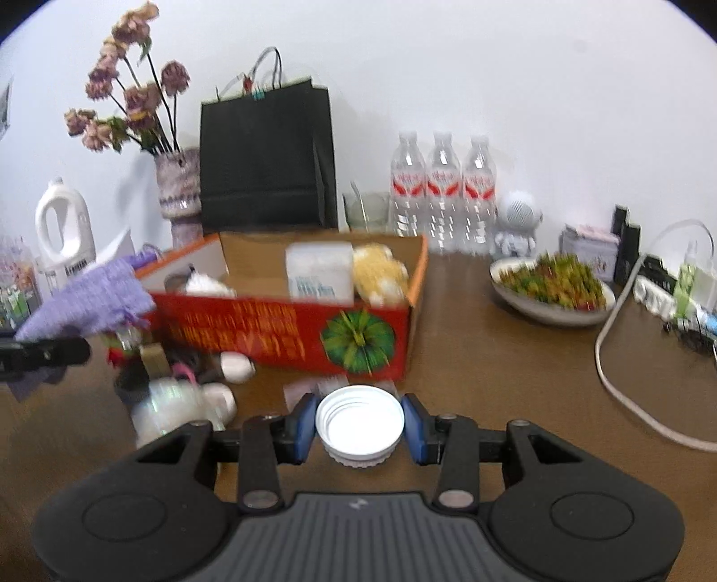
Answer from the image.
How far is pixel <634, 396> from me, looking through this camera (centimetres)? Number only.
22.8
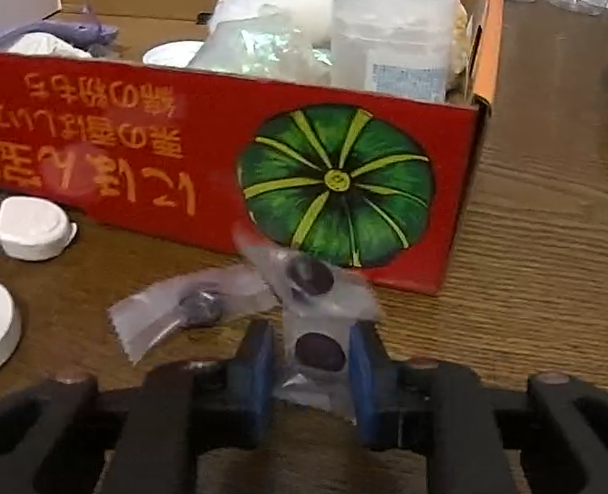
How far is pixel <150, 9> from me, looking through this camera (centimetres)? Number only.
40.0
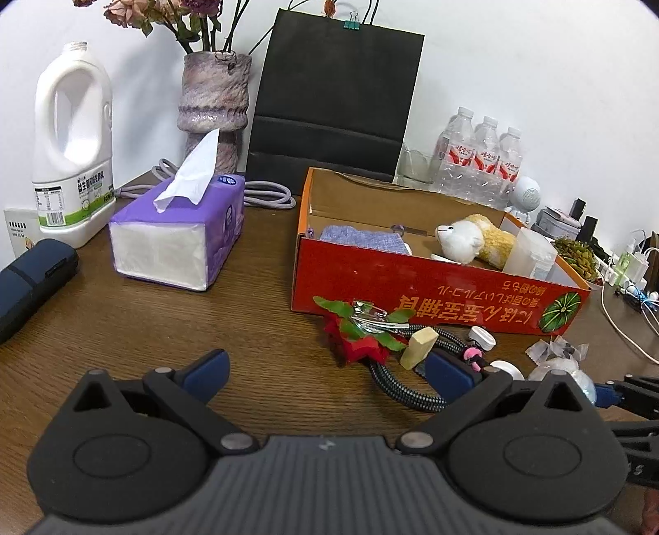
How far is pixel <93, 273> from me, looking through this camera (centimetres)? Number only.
24.6
